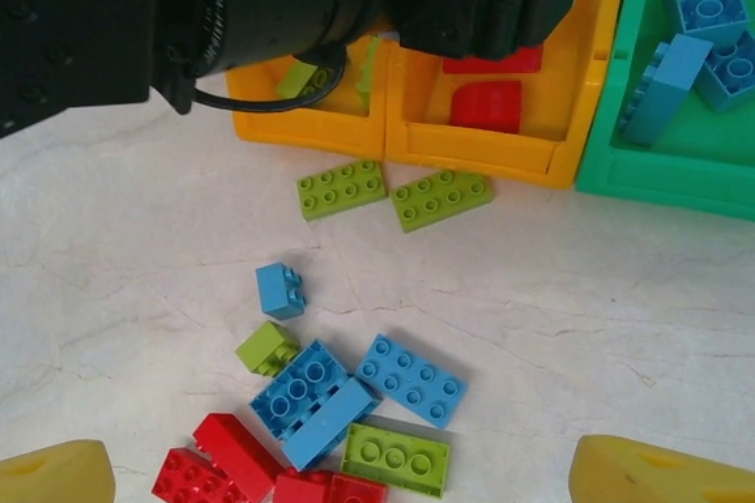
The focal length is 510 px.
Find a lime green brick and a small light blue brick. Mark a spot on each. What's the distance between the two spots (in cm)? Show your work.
Lime green brick: at (379, 455), depth: about 31.6 cm
Small light blue brick: at (282, 302), depth: about 34.2 cm
Gap in the image plane: about 11.2 cm
Depth gap = 34.2 - 31.6 = 2.6 cm
Distance = sqrt(gap in the image plane^2 + depth gap^2) = sqrt(11.2^2 + 2.6^2) = 11.5 cm
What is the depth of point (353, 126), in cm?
34.7
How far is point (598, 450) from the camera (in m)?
0.08
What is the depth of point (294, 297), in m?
0.35
